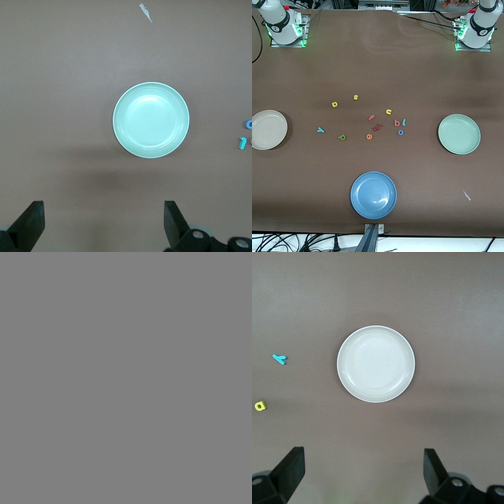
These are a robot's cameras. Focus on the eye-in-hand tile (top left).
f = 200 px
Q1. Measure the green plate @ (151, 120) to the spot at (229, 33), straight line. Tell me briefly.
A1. I'd say 297 mm.

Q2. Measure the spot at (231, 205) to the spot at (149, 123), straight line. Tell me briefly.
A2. I'd say 336 mm.

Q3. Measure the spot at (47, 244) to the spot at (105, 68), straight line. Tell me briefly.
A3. I'd say 531 mm.

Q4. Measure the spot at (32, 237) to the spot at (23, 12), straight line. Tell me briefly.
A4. I'd say 566 mm.

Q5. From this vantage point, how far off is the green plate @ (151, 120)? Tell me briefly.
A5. Estimated at 543 mm.

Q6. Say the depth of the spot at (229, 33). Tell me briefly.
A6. About 530 mm.

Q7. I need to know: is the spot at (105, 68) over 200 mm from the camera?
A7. Yes.

